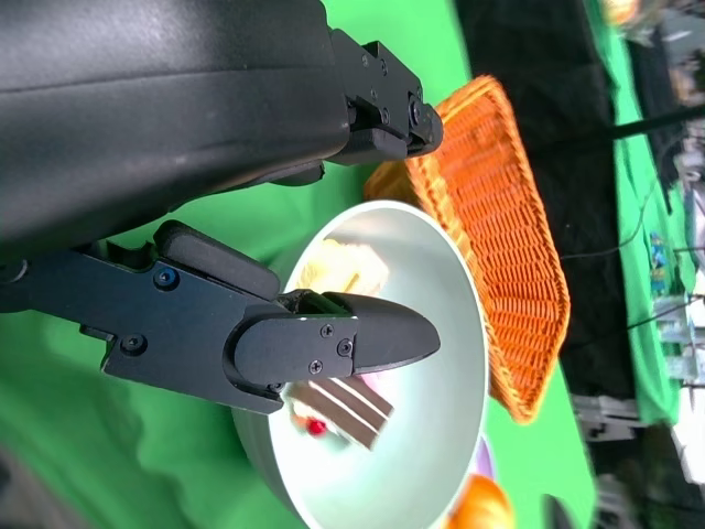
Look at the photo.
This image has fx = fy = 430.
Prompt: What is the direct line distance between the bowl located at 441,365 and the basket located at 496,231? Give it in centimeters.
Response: 20.2

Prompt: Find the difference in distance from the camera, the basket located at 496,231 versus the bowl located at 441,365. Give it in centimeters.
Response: 13.9

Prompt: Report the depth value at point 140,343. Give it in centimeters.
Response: 8.5

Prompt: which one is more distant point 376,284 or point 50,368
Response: point 376,284

